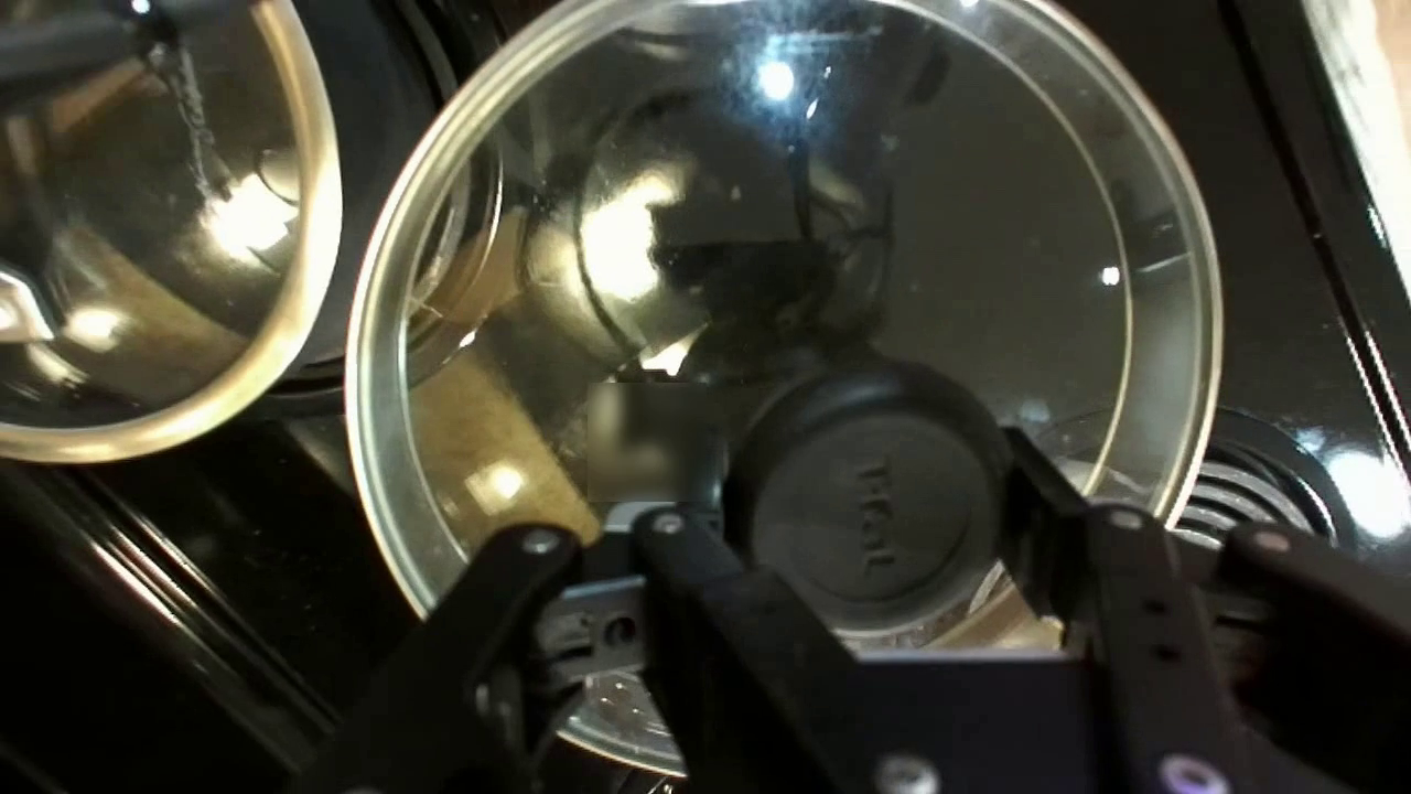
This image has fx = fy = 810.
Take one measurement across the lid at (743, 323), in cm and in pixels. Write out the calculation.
Actual size: about 19.4 cm
Edges: (355, 323), (1218, 323)
Apparent size = 1218 - 355 = 863 px
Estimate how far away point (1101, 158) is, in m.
0.192
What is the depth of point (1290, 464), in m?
0.394
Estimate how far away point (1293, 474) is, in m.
0.395
